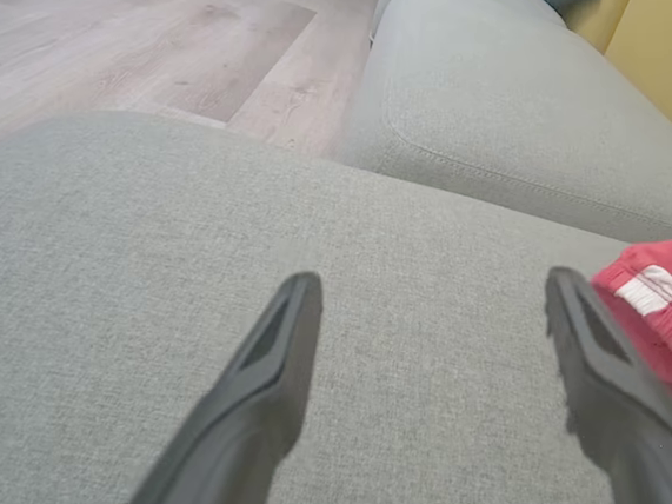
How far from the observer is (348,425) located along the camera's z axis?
24.0 centimetres

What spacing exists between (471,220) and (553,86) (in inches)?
20.39

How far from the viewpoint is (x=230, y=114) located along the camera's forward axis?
1.333m

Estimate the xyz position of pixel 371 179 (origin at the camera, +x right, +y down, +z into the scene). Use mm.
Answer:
(28, -57, 451)

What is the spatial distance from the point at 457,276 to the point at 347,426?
13.4 cm

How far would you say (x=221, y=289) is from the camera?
29.5cm

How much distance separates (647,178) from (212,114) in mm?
948

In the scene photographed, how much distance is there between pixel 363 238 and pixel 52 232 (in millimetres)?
165

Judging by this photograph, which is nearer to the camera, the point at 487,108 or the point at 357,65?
the point at 487,108

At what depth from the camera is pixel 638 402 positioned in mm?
69

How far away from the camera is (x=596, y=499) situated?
0.229 m

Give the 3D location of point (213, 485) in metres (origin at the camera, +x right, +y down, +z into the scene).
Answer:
(-0.013, 0.026, 0.068)

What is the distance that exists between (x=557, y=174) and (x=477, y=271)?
0.329m

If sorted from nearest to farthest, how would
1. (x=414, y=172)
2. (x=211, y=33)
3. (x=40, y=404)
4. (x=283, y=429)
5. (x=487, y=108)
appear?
1. (x=283, y=429)
2. (x=40, y=404)
3. (x=414, y=172)
4. (x=487, y=108)
5. (x=211, y=33)

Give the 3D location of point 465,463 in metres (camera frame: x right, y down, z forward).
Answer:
(0.053, 0.087, 0.234)

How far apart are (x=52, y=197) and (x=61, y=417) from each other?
15.6 cm

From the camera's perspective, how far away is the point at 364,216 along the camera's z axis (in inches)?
15.17

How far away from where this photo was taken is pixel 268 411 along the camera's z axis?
0.262 ft

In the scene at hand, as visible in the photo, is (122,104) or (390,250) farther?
(122,104)

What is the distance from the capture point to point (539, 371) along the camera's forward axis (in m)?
0.283

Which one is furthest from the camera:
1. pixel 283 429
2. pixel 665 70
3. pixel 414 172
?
pixel 665 70

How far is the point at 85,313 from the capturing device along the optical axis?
0.269 meters

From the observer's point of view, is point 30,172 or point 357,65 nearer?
point 30,172
